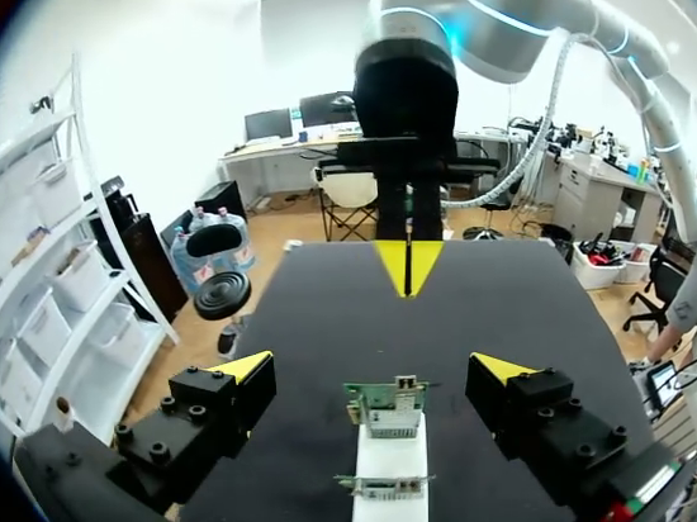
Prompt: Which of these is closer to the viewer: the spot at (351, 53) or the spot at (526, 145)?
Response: the spot at (526, 145)

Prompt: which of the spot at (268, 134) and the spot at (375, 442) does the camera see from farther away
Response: the spot at (268, 134)

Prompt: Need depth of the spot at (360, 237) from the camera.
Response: approximately 2.22 meters

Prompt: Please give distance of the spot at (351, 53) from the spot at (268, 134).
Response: approximately 1.34 meters

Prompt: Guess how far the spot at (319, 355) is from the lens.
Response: approximately 0.39 meters

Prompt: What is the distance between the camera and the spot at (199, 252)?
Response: approximately 1.24 meters

